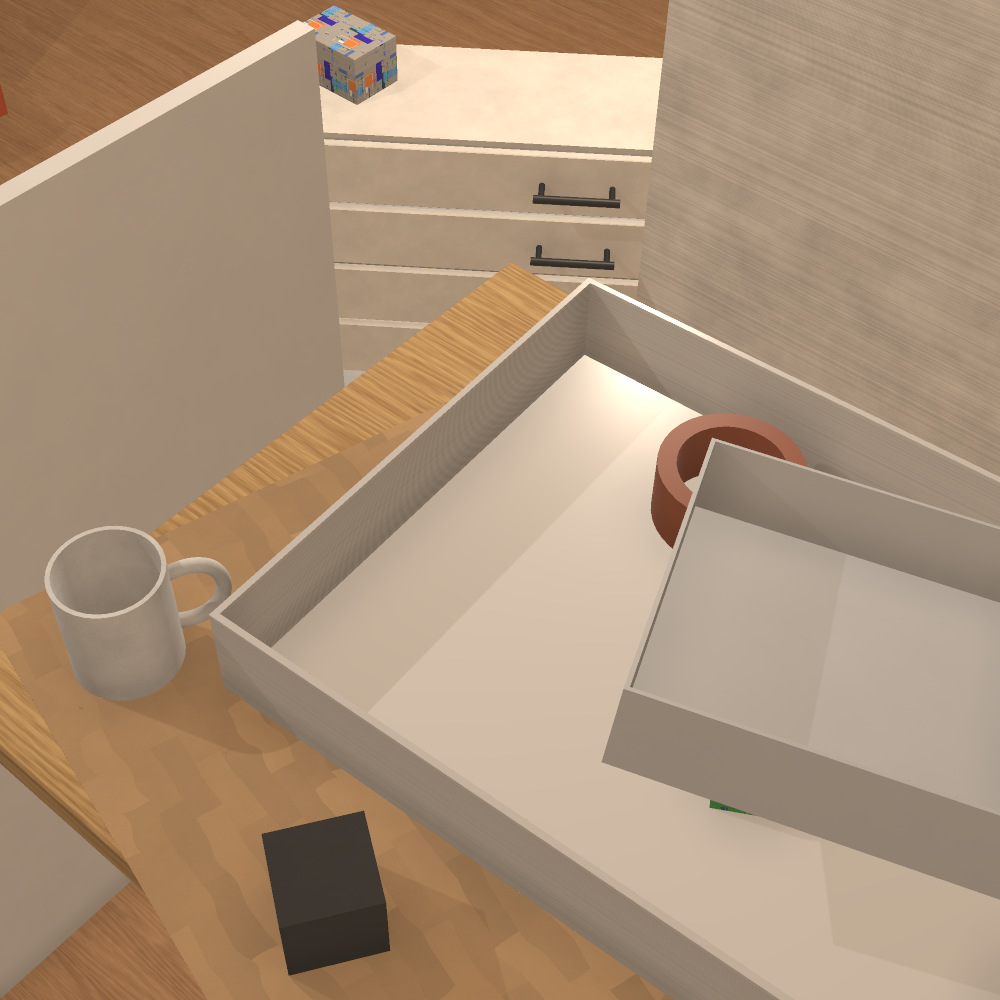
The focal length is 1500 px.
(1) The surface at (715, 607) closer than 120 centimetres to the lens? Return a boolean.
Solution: True
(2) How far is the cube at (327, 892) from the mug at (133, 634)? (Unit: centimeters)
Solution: 21.0 centimetres.
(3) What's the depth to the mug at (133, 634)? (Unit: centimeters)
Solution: 90.5 centimetres.
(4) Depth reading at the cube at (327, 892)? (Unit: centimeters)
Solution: 80.1 centimetres.
